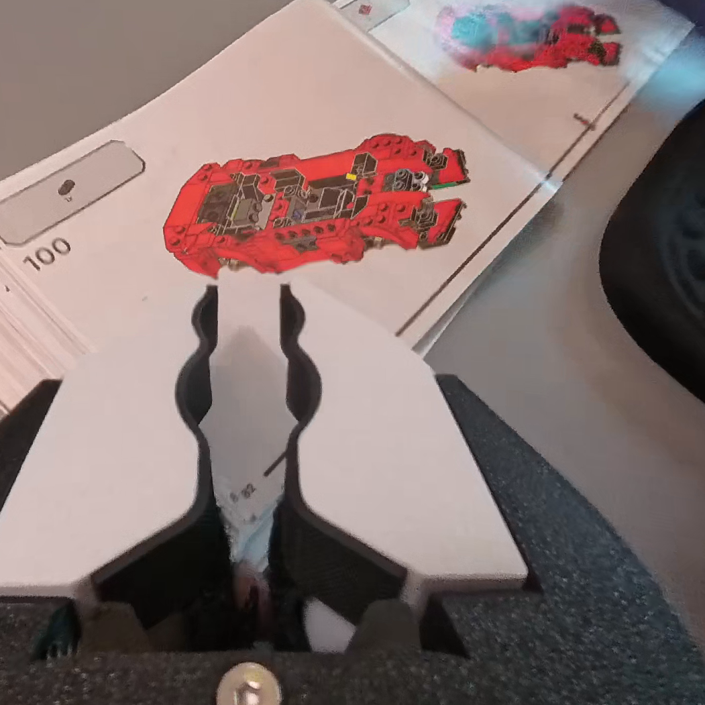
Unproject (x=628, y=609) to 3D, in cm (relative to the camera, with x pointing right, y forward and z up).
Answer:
(2.9, 6.9, -2.8)

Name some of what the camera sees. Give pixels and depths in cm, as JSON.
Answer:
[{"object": "open instruction booklet", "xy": [302, 111], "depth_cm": 20.3}]

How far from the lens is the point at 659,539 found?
191 millimetres

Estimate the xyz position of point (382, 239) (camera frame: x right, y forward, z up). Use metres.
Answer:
(0.008, 0.193, 0.041)

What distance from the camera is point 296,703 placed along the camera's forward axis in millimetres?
51

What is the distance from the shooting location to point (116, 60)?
187 mm

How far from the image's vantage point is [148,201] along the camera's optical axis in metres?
0.169

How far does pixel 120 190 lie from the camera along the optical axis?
0.548 ft

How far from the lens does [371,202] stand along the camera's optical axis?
198 millimetres

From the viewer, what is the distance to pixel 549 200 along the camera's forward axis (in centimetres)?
22.1

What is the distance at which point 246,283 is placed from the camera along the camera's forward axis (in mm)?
170
